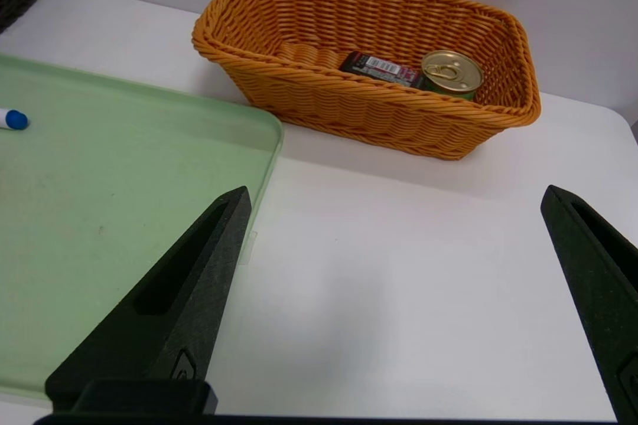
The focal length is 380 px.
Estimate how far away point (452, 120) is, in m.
0.317
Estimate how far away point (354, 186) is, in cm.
34.8
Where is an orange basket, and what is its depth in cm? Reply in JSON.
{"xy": [364, 112], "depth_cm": 33.9}
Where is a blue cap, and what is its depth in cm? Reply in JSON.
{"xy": [18, 120], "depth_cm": 31.5}
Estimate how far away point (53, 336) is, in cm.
23.6
